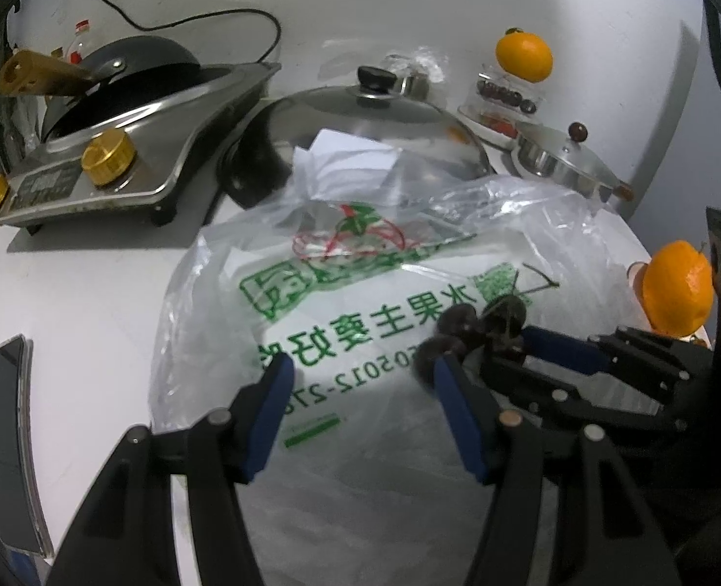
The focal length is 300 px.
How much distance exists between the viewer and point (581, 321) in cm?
17.4

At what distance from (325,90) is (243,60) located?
12.44 inches

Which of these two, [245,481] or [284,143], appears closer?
[245,481]

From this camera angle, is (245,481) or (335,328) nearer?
(245,481)

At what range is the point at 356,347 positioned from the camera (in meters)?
0.16

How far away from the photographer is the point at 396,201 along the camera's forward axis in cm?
17.7

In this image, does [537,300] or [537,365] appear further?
[537,300]

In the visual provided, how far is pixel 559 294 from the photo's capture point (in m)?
0.19

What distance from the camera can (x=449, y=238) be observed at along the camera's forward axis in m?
0.20

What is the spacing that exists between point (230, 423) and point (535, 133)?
0.42 metres

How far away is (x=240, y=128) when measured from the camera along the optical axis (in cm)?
35.3

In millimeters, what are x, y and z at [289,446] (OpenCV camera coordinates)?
(-33, 71, 123)

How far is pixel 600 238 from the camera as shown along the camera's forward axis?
0.17 metres

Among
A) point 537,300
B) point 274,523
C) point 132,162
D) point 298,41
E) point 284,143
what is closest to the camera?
point 274,523

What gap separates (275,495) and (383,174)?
0.598 feet

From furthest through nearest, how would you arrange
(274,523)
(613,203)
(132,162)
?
(613,203), (132,162), (274,523)

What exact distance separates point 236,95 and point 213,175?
0.09 meters

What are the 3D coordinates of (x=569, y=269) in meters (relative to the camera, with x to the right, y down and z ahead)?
(0.156, -0.017, 0.185)

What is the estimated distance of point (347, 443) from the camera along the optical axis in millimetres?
128

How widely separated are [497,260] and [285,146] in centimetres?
19.8

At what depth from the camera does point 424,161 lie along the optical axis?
18.6 centimetres

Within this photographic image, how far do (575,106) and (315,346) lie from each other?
2.414ft

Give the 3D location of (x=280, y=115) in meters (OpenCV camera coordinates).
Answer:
(-0.077, -0.168, 0.242)
